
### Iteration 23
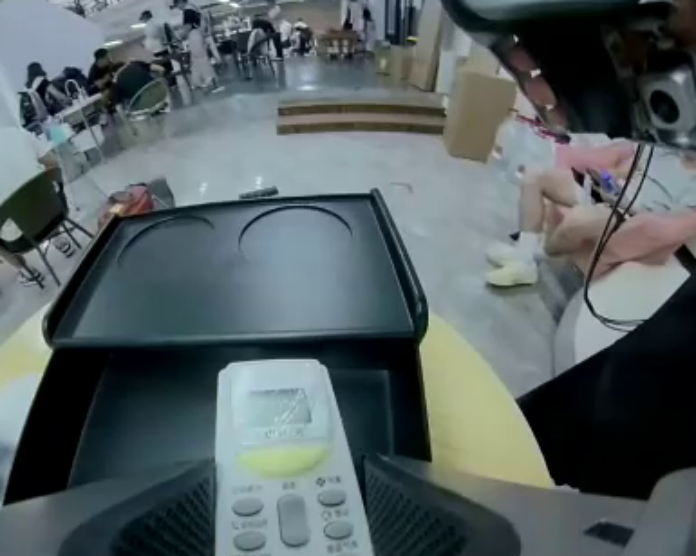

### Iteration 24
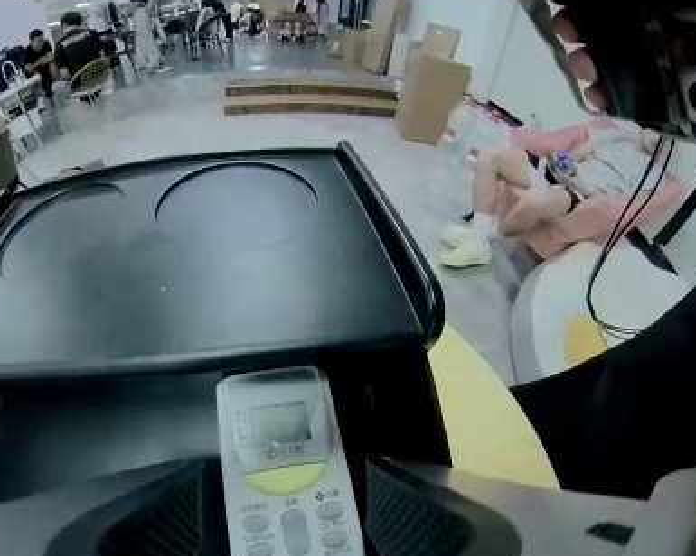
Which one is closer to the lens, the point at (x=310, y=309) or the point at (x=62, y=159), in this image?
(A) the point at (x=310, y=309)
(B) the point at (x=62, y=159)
(A)
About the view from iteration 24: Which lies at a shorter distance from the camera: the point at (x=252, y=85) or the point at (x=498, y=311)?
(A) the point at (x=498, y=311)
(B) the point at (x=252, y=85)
(A)
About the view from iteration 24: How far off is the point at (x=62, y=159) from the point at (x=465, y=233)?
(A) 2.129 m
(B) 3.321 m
(B)
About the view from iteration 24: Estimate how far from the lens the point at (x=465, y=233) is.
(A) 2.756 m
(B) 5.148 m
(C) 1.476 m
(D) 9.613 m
(C)
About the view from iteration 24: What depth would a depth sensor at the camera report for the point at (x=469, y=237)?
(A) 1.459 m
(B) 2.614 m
(A)
